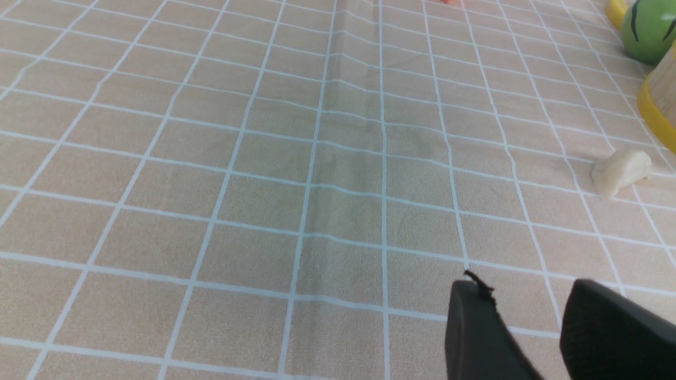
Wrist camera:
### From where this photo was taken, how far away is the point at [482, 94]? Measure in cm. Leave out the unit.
41.8

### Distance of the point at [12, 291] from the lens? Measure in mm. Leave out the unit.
214

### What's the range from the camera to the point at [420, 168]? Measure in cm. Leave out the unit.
33.1

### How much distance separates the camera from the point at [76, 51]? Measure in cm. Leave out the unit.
34.5

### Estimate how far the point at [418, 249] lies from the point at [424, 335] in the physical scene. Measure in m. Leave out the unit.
0.054

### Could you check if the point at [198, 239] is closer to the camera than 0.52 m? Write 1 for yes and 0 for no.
1

